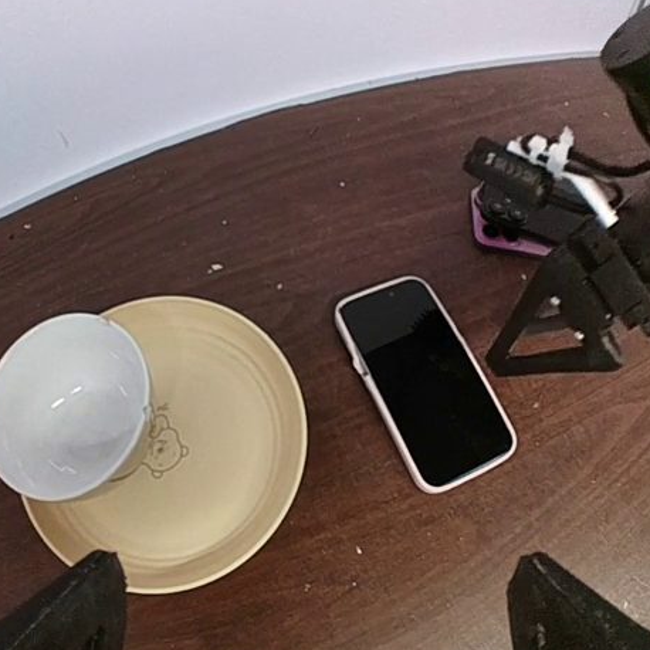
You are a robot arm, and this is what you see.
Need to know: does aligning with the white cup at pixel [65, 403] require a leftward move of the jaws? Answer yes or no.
yes
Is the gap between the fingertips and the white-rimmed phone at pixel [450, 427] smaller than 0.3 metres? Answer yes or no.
yes
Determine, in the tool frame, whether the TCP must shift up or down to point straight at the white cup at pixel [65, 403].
It's down in the gripper's frame.
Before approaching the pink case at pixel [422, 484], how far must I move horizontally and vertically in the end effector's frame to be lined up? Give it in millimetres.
Move 65 millimetres to the right and 113 millimetres down.
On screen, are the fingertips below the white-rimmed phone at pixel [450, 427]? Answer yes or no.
Yes.
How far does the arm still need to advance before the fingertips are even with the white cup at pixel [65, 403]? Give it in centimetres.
About 18.3 centimetres along the axis.
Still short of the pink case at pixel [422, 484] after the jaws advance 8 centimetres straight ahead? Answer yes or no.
yes
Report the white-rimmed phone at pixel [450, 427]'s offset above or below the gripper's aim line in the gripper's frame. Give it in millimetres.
Go 89 millimetres down.
